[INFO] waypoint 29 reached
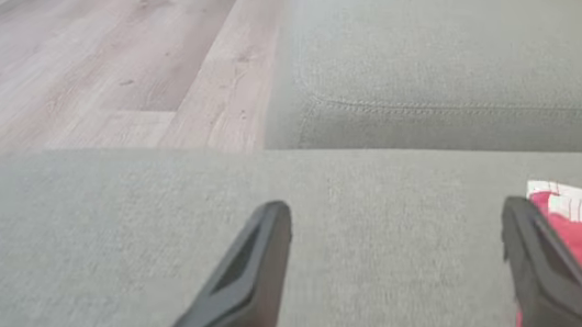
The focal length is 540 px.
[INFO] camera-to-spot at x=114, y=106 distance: 127 centimeters
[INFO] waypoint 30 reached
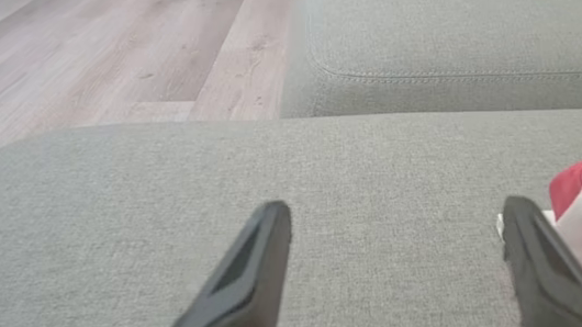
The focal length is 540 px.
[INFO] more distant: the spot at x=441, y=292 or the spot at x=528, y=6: the spot at x=528, y=6
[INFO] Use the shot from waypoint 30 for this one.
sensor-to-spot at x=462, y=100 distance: 54 centimeters
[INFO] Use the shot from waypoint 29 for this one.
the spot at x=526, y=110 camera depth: 52 centimeters
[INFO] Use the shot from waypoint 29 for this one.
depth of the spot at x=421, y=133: 52 centimeters
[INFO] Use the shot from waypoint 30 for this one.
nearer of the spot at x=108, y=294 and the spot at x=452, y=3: the spot at x=108, y=294
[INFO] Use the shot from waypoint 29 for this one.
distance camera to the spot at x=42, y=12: 185 centimeters
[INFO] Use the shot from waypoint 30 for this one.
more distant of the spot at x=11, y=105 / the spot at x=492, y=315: the spot at x=11, y=105
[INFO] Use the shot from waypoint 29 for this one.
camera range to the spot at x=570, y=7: 72 centimeters
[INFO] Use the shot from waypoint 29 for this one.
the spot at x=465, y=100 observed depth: 52 centimeters
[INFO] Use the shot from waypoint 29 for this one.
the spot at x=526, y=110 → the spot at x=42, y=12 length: 173 centimeters
